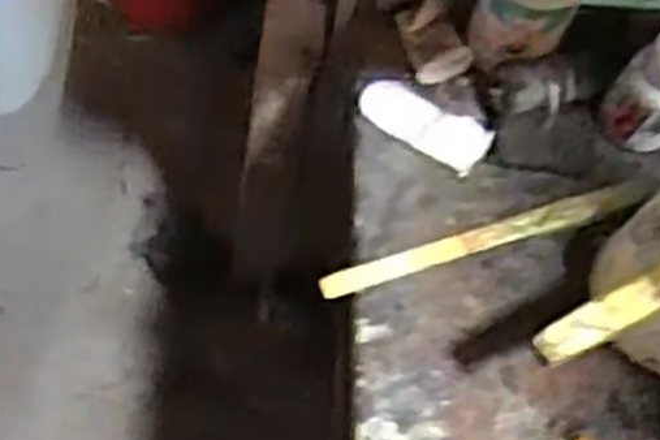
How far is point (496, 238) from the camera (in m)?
0.517
